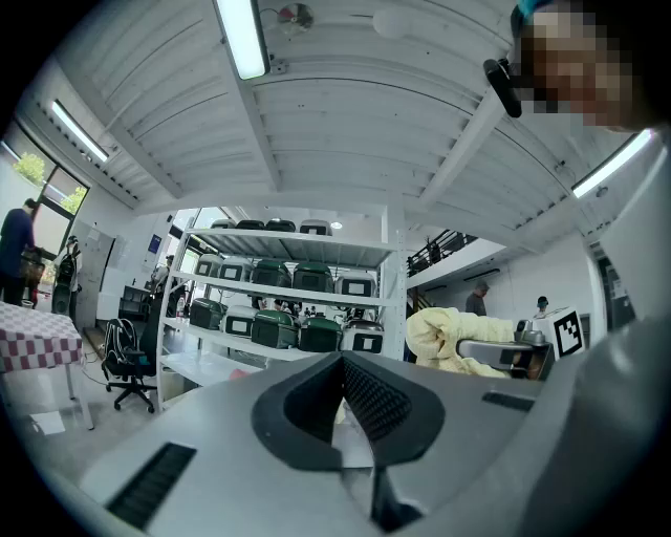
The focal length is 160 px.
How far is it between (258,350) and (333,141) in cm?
198.8

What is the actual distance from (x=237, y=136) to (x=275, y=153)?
0.49 m

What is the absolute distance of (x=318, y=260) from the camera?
5.633 feet

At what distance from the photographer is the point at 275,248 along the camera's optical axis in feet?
4.79

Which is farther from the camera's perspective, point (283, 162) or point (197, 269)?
point (283, 162)

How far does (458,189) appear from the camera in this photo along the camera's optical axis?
5.436 feet

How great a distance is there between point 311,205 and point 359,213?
2.092 ft

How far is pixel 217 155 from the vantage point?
1.49 meters

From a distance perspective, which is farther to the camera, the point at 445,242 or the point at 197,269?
the point at 445,242

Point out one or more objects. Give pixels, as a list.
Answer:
- yellow cloth (446, 337)

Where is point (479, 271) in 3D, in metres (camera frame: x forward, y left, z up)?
(3.542, -3.950, -0.070)

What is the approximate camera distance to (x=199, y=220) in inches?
174.43

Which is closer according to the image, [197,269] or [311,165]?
[197,269]

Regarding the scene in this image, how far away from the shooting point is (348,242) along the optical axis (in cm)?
117.3

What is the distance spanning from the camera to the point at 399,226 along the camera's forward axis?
1.74 m

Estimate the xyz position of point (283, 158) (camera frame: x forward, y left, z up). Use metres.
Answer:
(1.598, 0.641, 1.300)

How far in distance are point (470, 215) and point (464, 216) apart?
118 millimetres

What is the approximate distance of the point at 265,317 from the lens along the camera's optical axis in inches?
42.39
